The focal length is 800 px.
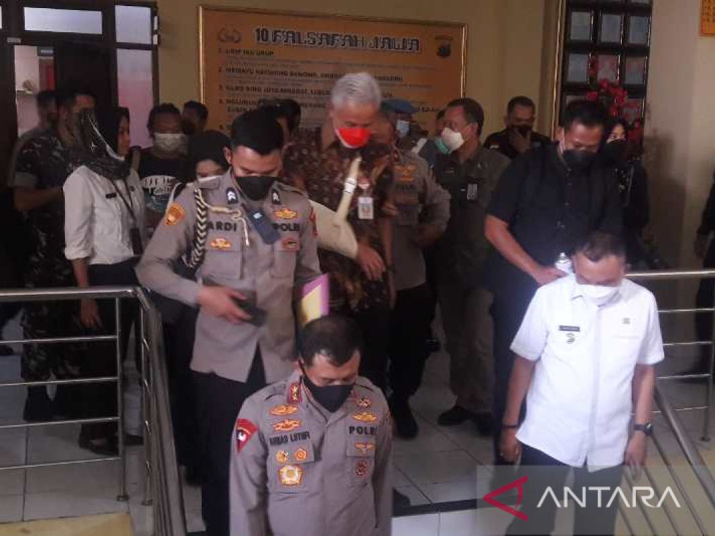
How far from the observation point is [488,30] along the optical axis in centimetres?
670

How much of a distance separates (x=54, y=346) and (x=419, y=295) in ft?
5.18

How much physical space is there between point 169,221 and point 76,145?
114 cm

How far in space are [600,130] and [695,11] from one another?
272cm

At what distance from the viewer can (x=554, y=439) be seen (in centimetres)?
233

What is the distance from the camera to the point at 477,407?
3606 millimetres

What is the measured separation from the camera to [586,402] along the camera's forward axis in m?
2.29

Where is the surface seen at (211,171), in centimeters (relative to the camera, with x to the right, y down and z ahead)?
(-49, -33, 271)

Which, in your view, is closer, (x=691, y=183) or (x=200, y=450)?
(x=200, y=450)

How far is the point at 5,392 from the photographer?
160 inches

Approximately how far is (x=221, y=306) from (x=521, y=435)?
1018mm

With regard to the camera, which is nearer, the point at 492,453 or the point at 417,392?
the point at 492,453

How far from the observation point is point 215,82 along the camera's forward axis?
597 centimetres

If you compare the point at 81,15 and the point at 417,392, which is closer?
the point at 417,392

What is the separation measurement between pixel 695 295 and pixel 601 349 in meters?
2.96

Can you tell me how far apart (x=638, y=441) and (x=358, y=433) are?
90 cm

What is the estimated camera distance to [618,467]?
2302 millimetres

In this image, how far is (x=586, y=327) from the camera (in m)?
2.28

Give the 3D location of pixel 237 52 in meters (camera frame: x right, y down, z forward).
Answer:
(-0.89, -1.61, 5.98)

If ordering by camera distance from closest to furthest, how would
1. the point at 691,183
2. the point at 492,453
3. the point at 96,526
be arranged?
the point at 96,526 → the point at 492,453 → the point at 691,183

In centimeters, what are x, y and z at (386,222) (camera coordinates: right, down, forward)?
(10, -16, 279)

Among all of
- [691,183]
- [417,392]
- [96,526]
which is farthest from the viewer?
[691,183]

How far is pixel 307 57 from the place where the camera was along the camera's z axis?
619 cm
